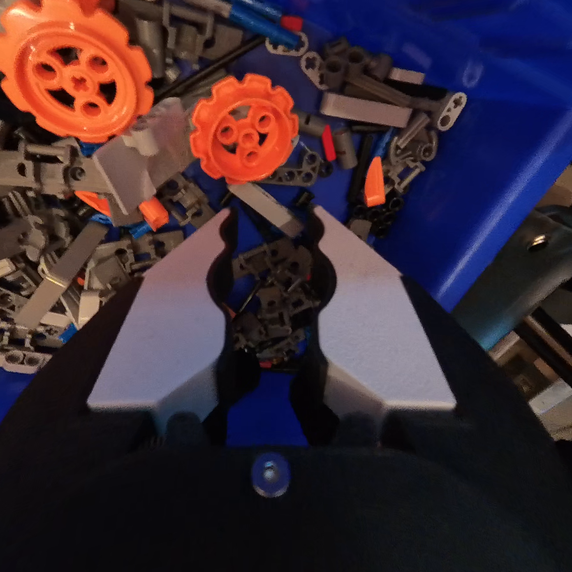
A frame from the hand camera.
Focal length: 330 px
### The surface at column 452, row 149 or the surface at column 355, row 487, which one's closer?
the surface at column 355, row 487

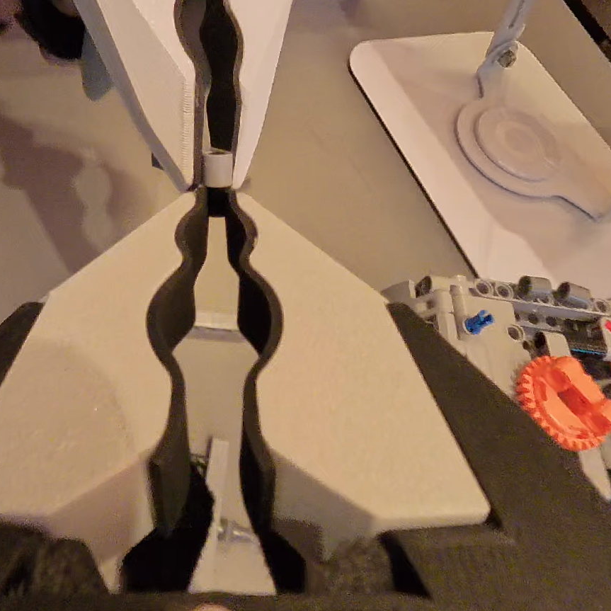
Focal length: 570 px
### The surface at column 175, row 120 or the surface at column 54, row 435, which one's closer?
the surface at column 54, row 435

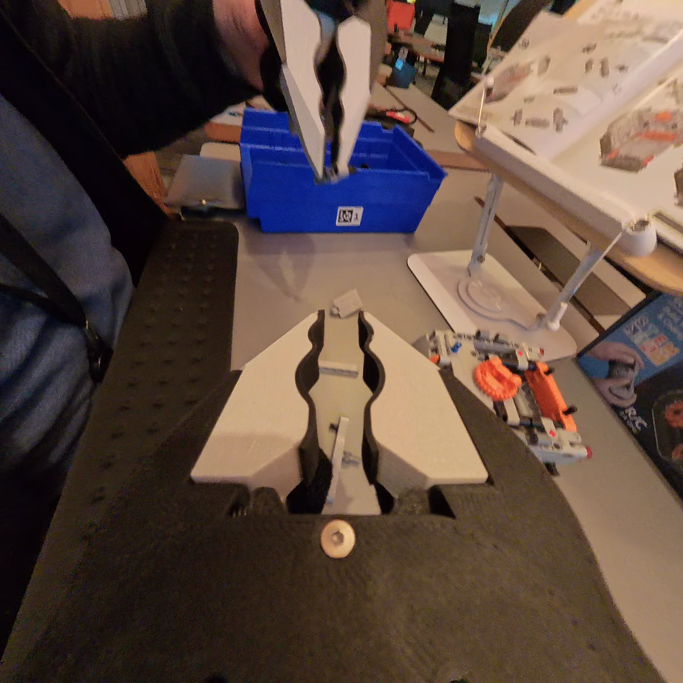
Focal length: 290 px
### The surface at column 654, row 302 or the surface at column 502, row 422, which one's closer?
the surface at column 502, row 422

